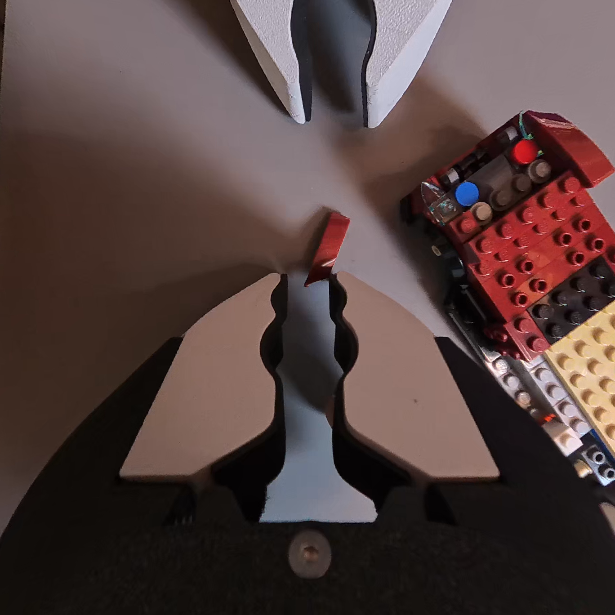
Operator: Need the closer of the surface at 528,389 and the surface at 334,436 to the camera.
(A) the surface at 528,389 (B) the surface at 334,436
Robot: B
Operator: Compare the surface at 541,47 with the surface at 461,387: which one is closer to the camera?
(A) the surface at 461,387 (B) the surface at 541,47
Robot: A
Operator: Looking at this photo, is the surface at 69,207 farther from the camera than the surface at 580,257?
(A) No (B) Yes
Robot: B
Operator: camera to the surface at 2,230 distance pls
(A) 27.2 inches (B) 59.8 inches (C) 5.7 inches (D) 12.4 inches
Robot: C
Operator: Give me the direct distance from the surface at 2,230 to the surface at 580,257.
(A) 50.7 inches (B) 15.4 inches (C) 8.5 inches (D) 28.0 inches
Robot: C
